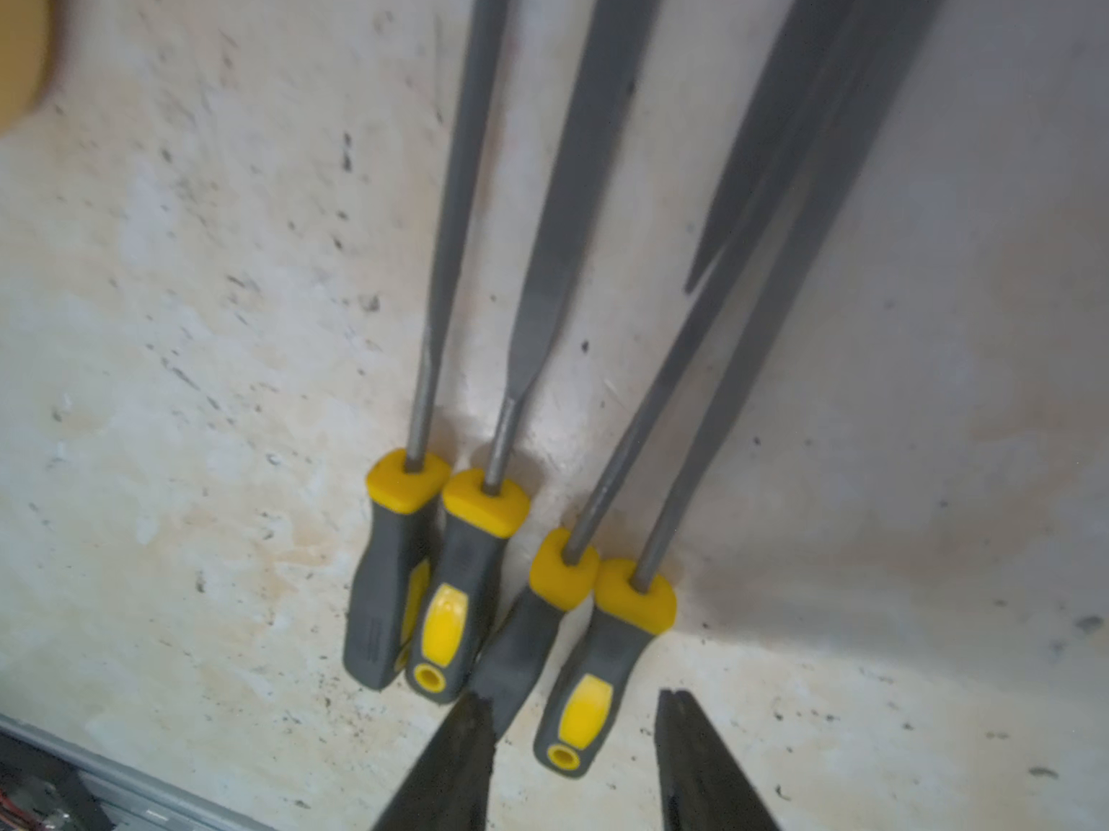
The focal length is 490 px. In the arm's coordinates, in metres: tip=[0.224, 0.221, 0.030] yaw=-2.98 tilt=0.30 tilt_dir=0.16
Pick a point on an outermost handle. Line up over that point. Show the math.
Outermost handle: pixel (580, 707)
Where the gripper would land: (589, 667)
Error right in the picture ≈ -0.002 m
Error up in the picture ≈ -0.010 m
Picture right, in the arm's axes = (cos(yaw), sin(yaw)) = (cos(-2.98), sin(-2.98)) = (-0.987, -0.161)
Picture up, in the arm's axes = (-sin(yaw), cos(yaw)) = (0.161, -0.987)
Move = error right × picture right + error up × picture up = -0.002 × (-0.987, -0.161) + (-0.010) × (0.161, -0.987) = (0.000, 0.010) m
Goal = tip + move = (0.224, 0.221) + (0.000, 0.010) = (0.224, 0.231) m
Length of the move = √(0.000² + 0.010²) = 0.010 m
Lined up already (within 0.02 m)? 0.010 < 0.02, so yes
